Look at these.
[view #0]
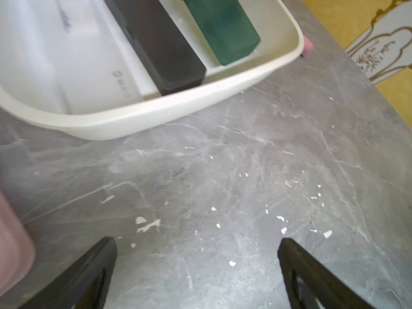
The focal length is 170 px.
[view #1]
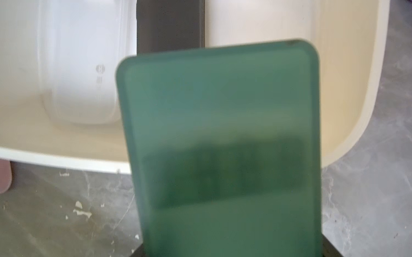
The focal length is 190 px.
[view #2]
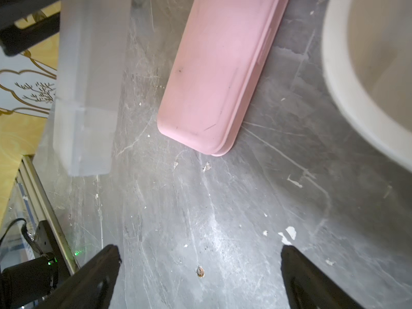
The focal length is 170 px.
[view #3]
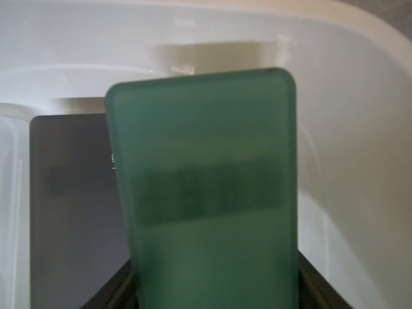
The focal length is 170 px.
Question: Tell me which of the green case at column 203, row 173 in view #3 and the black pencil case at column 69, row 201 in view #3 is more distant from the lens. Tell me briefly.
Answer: The black pencil case, I'd say.

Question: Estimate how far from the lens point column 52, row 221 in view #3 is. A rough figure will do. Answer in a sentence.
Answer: I'd estimate 125 millimetres.

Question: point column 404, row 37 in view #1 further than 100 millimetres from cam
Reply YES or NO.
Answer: YES

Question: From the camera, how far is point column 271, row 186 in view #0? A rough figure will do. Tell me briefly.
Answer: Somewhere near 246 millimetres.

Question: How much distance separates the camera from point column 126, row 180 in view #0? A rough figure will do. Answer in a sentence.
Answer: That's 184 millimetres.

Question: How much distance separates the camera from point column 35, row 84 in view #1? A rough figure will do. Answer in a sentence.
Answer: I'd say 241 millimetres.

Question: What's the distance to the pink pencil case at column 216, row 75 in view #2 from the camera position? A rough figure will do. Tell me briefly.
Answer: 168 millimetres from the camera.

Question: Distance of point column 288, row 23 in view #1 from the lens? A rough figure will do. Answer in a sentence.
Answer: Point column 288, row 23 in view #1 sits about 210 millimetres away.

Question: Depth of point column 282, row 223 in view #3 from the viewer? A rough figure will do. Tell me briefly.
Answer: Maybe 72 millimetres.

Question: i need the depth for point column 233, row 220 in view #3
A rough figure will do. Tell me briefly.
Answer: Around 70 millimetres.

